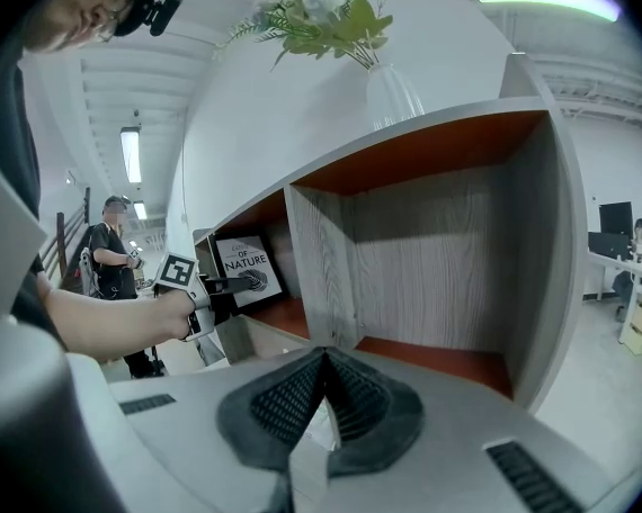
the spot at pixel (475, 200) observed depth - 17 cm
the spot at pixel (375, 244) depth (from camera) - 27 cm
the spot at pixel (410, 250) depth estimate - 24 cm
